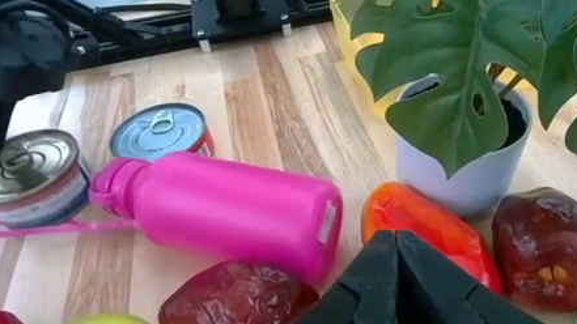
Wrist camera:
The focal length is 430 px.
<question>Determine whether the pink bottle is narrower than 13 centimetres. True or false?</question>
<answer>True</answer>
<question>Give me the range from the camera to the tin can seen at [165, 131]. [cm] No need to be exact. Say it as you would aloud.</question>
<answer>Thirty-nine centimetres</answer>
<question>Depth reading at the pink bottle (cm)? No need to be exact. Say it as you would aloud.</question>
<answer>Twenty-eight centimetres</answer>
